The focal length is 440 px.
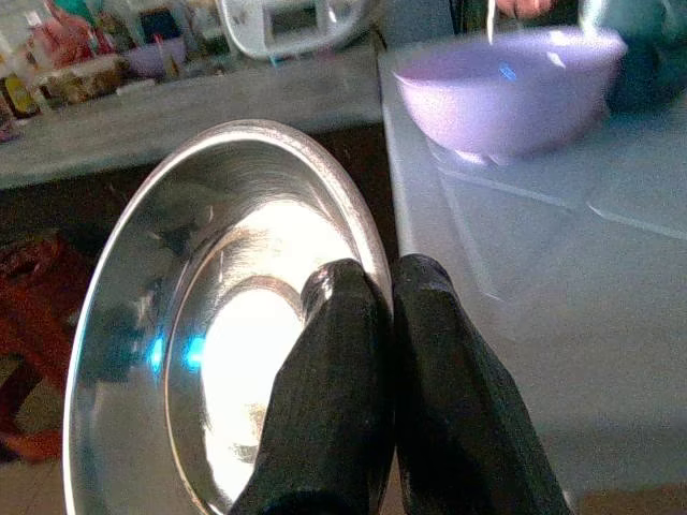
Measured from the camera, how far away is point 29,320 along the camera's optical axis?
2.759 feet

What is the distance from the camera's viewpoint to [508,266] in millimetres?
194

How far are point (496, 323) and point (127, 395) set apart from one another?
14.6 centimetres

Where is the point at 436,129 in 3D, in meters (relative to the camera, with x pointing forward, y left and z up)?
(0.260, -0.054, 0.072)

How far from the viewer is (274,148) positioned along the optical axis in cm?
11.9

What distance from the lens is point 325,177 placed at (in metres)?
0.101

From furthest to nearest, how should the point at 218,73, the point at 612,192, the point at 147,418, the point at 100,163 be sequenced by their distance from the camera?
the point at 218,73, the point at 100,163, the point at 612,192, the point at 147,418

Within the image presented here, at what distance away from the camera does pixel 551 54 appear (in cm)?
30.0

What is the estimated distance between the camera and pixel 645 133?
272mm

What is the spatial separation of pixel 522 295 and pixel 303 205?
9.9cm

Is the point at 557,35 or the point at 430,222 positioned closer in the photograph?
the point at 430,222

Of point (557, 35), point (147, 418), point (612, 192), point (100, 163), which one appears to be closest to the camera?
point (147, 418)

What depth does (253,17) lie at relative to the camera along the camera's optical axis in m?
0.824

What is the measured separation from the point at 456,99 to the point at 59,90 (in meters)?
0.976

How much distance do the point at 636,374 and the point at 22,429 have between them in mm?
1236

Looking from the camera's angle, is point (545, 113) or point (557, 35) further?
point (557, 35)

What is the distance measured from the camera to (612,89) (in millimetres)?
295

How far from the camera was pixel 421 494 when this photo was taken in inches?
2.47

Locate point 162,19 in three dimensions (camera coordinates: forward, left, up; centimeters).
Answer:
(100.6, 42.3, 53.3)

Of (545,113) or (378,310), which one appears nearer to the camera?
(378,310)

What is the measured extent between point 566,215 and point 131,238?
19.7cm

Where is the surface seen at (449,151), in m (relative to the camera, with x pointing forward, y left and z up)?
(0.304, -0.073, 0.069)

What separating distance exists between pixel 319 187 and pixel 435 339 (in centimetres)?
5.6
